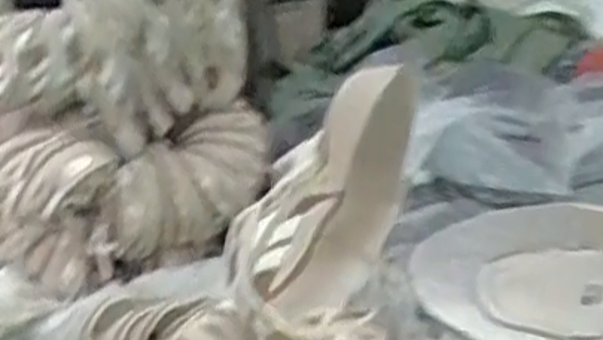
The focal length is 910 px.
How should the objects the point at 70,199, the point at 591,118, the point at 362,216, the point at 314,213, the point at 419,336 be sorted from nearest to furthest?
the point at 314,213 → the point at 362,216 → the point at 419,336 → the point at 70,199 → the point at 591,118

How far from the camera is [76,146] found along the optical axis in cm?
121.2

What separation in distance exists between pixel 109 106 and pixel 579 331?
674 mm

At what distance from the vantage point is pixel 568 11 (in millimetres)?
1949

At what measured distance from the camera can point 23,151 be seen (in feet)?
3.81

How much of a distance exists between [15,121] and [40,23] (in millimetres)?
145

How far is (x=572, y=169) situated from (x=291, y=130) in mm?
436

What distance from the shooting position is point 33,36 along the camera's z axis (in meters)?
1.18

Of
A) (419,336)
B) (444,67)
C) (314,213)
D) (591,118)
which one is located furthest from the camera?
(444,67)

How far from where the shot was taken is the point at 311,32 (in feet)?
6.08

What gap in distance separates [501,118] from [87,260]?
0.65 meters

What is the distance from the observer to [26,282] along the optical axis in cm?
121.6

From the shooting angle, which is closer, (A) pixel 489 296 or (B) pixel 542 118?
(A) pixel 489 296

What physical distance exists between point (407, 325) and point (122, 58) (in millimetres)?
520

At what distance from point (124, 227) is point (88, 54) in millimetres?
246

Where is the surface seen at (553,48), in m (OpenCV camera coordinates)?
(0.559, -0.270, 2.015)

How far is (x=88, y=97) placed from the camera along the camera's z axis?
1.14m

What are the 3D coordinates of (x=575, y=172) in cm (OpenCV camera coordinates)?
(40.6, 0.3, 134.7)

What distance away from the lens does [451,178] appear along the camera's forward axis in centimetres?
133.0

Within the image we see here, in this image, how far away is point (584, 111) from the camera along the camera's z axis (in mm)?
1405

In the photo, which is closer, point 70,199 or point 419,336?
point 419,336

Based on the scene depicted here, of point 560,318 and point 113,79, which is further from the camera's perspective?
point 113,79

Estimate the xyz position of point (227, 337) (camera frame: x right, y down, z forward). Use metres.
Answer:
(-0.054, 0.121, 0.657)
